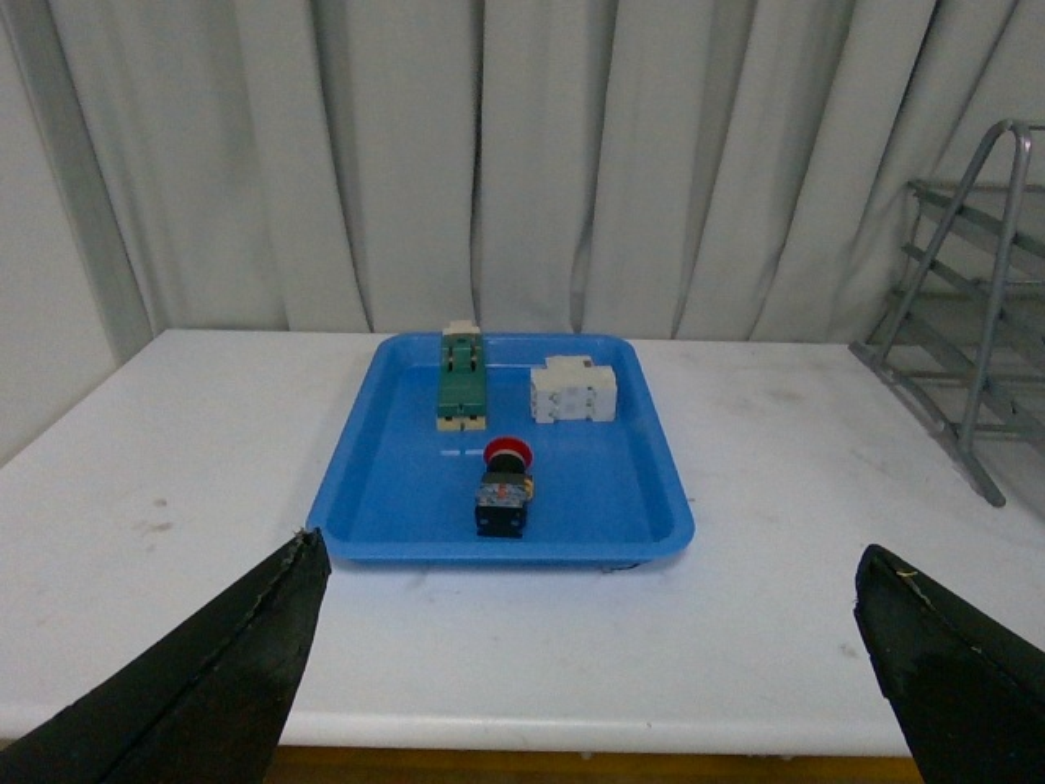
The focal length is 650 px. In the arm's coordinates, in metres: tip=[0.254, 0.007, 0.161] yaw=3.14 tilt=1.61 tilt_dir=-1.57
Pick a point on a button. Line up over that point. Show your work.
Button: pixel (506, 485)
Going straight down, the gripper lands: below the picture
Error right in the picture ≈ -0.014 m
Error up in the picture ≈ 0.310 m
Picture right, in the arm's axes = (cos(yaw), sin(yaw)) = (cos(3.14), sin(3.14)) = (-1.000, 0.002)
Picture up, in the arm's axes = (-sin(yaw), cos(yaw)) = (-0.002, -1.000)
Move = error right × picture right + error up × picture up = -0.014 × (-1.000, 0.002) + 0.310 × (-0.002, -1.000) = (0.013, -0.310) m
Target = tip + move = (0.254, 0.007) + (0.013, -0.310) = (0.267, -0.303) m
Length of the move = √(0.013² + (-0.310)²) = 0.310 m
Already lined up (within 0.02 m)? 0.310 ≥ 0.02, so no
